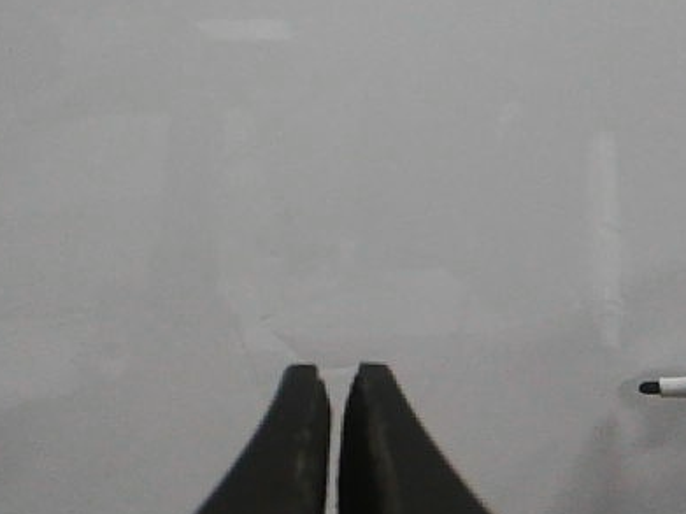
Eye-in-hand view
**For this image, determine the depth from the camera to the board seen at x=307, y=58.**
0.197 m

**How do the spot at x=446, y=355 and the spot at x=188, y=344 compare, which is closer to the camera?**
The spot at x=188, y=344

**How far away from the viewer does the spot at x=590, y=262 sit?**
0.288 m

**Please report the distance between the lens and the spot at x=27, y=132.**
0.172 m

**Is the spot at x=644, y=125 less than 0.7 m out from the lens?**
Yep

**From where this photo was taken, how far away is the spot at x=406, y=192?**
0.230 m

